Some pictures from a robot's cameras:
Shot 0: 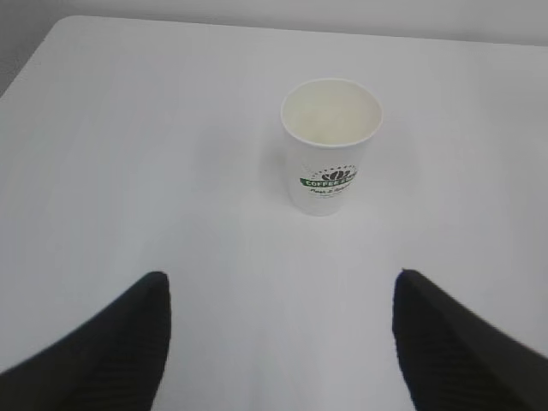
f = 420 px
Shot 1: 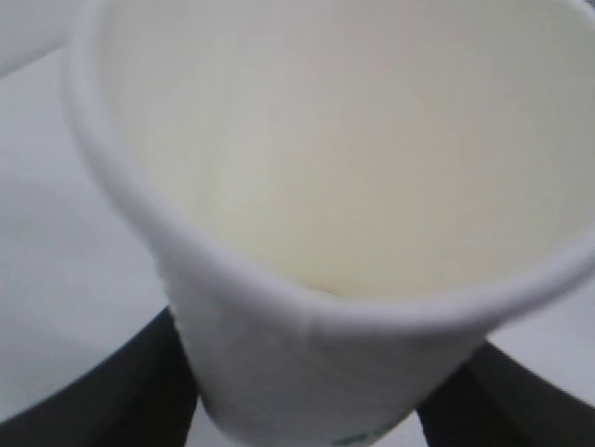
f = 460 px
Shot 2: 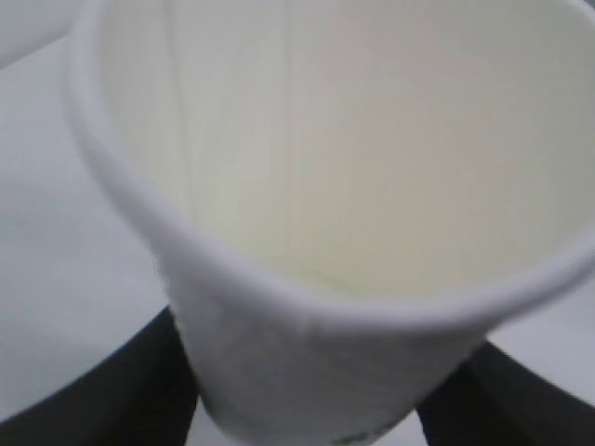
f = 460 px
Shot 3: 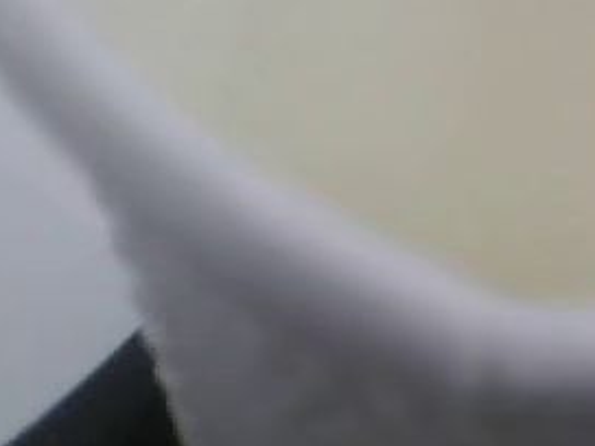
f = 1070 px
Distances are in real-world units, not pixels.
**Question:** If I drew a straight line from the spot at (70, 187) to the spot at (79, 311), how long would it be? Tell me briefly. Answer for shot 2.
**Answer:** 11.9 centimeters

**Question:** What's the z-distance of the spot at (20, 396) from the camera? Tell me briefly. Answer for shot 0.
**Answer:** 6.5 centimeters, roughly.

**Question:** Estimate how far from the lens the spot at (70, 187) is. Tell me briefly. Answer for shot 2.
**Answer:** It's roughly 34.1 centimeters from the lens.

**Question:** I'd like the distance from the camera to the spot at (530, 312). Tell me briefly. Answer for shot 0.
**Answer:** It's 37.3 centimeters away.

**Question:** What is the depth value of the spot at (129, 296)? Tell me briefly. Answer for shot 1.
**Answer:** 27.1 centimeters, roughly.

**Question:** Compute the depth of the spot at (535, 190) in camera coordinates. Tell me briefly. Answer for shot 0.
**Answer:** About 46.1 centimeters from the camera.

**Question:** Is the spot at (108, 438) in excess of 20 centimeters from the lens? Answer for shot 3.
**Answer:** No

